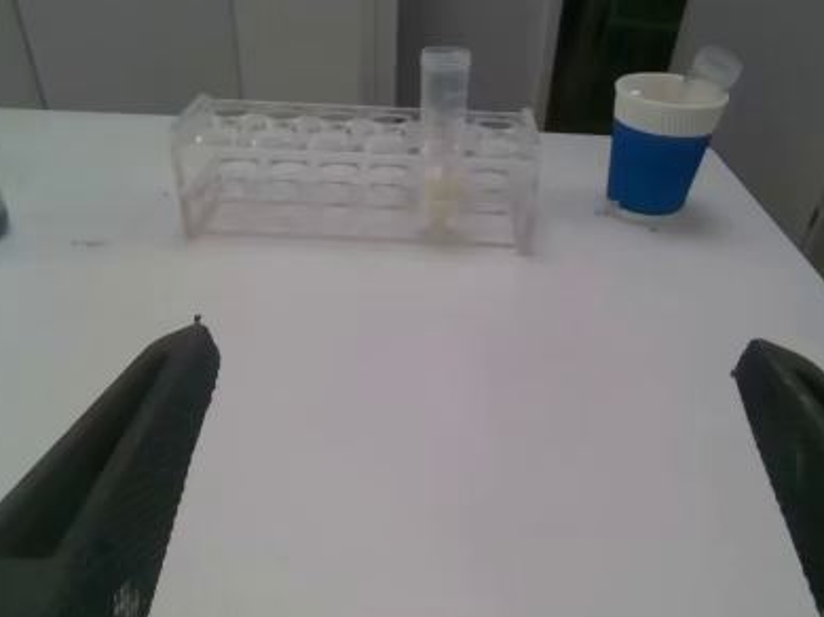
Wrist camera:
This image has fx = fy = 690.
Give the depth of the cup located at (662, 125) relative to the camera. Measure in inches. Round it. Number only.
18
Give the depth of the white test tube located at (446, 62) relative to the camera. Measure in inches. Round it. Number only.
17
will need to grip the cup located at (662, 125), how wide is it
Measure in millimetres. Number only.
62
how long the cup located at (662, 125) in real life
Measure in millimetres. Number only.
104
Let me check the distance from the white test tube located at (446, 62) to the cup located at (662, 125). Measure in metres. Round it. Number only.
0.15
